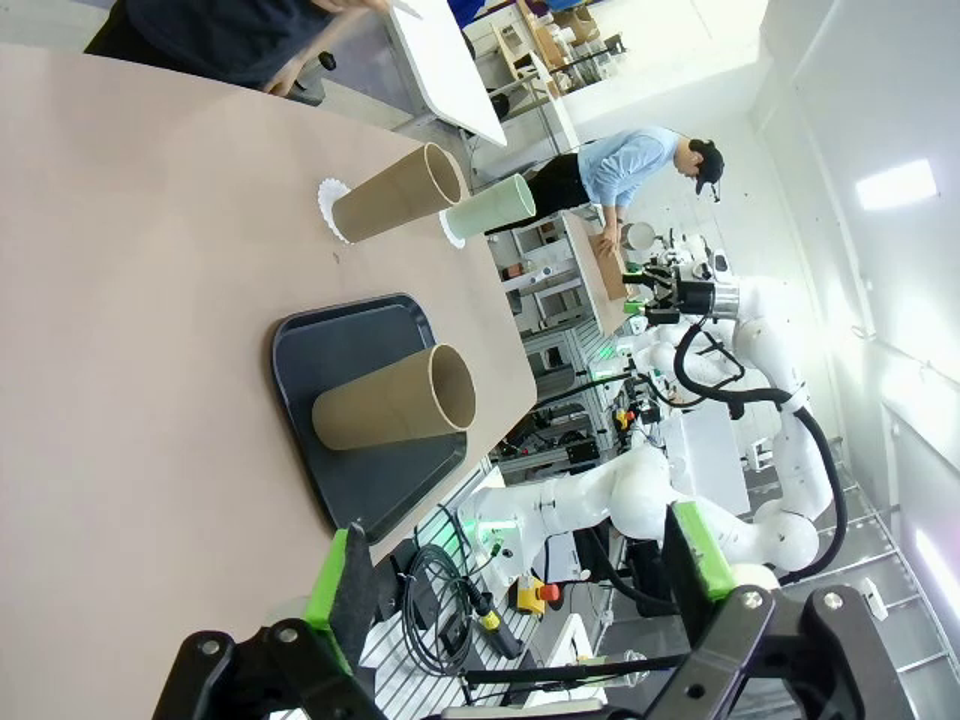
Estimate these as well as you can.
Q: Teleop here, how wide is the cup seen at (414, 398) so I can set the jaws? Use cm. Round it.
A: Around 7 centimetres across.
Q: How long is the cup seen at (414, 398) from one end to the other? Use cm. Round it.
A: Probably 17 centimetres.
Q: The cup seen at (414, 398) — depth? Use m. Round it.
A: I'd estimate 0.49 metres.
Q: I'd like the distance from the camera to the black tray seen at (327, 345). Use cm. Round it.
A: It's roughly 61 centimetres from the lens.
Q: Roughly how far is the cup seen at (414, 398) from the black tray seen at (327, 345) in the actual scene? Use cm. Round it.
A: Estimated: 18 centimetres.
